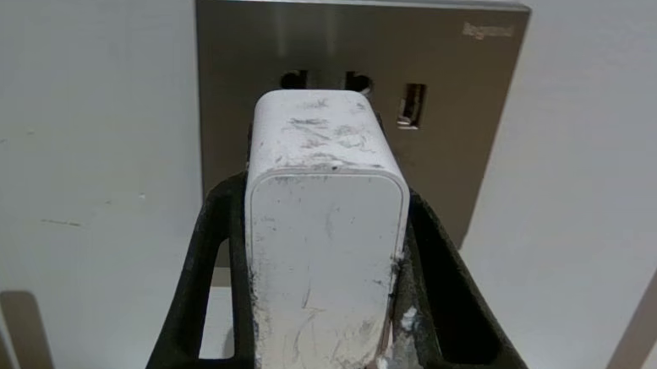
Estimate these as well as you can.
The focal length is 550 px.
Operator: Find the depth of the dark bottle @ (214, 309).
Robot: dark bottle not found
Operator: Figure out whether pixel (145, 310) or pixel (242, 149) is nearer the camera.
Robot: pixel (242, 149)
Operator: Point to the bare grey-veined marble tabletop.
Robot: no bare grey-veined marble tabletop in view
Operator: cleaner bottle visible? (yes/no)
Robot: no
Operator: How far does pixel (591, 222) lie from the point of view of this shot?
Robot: roughly 0.204 m
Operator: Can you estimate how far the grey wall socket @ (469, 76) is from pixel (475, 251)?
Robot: roughly 0.073 m
